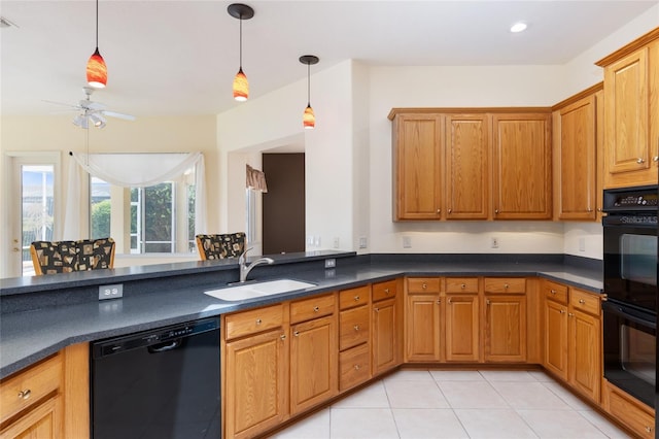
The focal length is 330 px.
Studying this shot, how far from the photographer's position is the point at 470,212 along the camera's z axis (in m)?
3.17

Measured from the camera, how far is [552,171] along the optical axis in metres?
3.11

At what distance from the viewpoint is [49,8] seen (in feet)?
8.03

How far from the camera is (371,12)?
98.0 inches

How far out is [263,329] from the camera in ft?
6.41

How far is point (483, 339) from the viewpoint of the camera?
9.46ft

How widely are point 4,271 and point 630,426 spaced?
285 inches

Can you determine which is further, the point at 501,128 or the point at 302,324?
the point at 501,128

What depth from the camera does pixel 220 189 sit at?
5.18m

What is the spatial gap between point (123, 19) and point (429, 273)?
3237 mm

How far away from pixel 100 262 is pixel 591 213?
418 centimetres

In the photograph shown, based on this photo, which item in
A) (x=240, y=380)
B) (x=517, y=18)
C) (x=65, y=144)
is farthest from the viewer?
(x=65, y=144)

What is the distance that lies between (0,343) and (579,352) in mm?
3334

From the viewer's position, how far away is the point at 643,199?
1.94 metres

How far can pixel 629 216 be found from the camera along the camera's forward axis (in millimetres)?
2002

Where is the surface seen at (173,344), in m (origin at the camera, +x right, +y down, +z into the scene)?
(-0.76, 0.61, 1.60)

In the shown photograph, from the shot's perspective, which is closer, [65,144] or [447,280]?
[447,280]

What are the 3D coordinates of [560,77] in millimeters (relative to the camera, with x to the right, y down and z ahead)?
(2368, -1450, 3367)

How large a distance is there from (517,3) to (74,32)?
139 inches

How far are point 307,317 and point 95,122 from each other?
11.9ft

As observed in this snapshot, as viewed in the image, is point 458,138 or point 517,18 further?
point 458,138

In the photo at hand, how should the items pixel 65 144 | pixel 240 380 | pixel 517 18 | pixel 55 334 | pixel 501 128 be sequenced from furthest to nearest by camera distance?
pixel 65 144 → pixel 501 128 → pixel 517 18 → pixel 240 380 → pixel 55 334

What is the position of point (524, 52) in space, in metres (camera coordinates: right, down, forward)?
(1.85, -1.59, 3.12)
